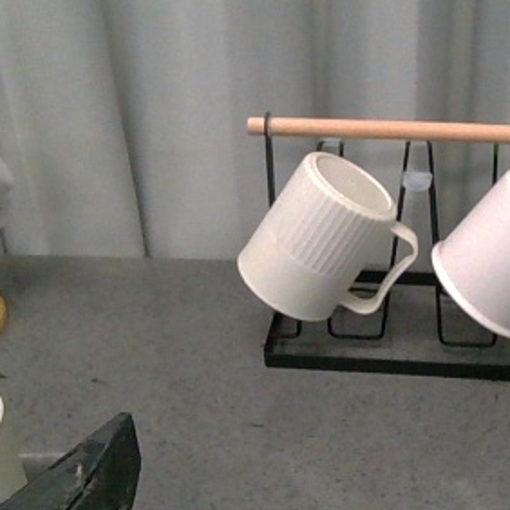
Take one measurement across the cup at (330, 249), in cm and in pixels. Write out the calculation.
Physical span ≈ 11.9 cm
Endpoints: (287, 315), (376, 181)
Span in the image = √((376 − 287)² + (315 − 181)²) = 161 px
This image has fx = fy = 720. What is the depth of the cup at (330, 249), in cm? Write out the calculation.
Depth = focal length × physical span ÷ span in the image = 720 × 11.9 ÷ 161 = 53.2 cm
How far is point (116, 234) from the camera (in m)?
0.708
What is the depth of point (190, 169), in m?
0.676
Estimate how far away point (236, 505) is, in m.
0.448
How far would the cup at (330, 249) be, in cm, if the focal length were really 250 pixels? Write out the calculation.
Depth = focal length × physical span ÷ span in the image = 250 × 11.9 ÷ 161 = 18.5 cm
